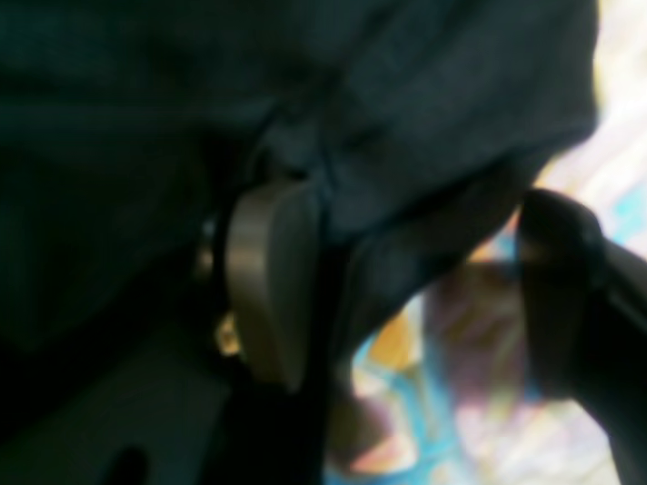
sensor-to-point at (104, 101) distance (cm) ... 12.0
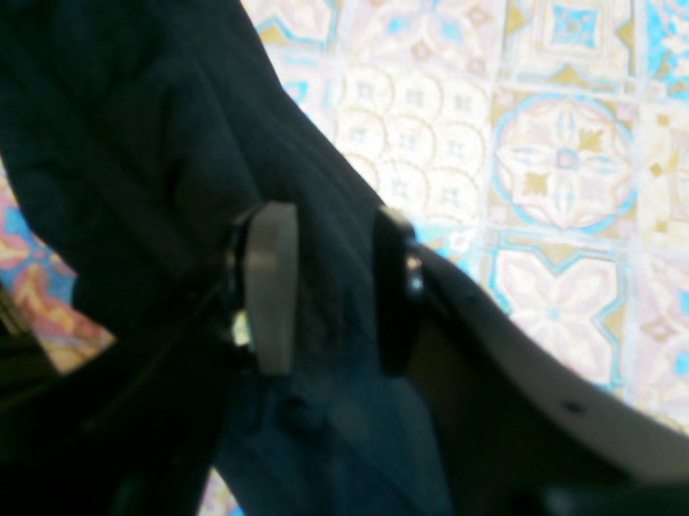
sensor-to-point at (34, 232) distance (cm) ... 19.2
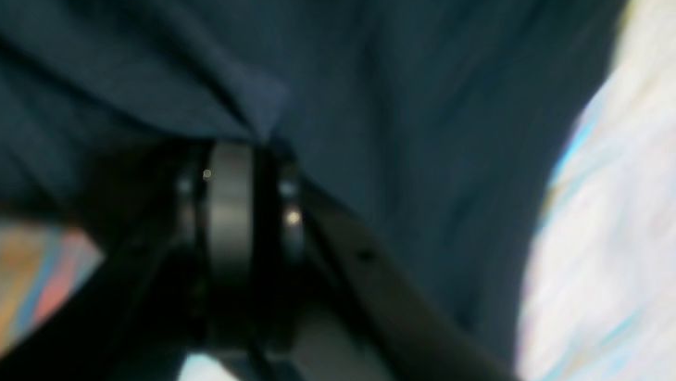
sensor-to-point at (482, 219) distance (cm) ... 19.5
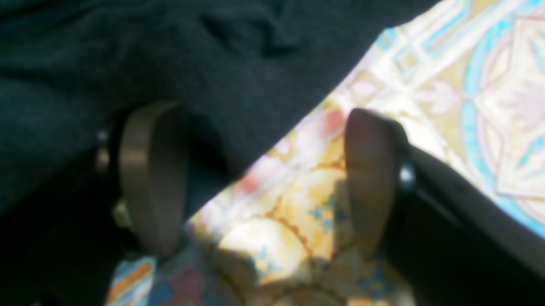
sensor-to-point at (530, 223) distance (cm) ... 11.8
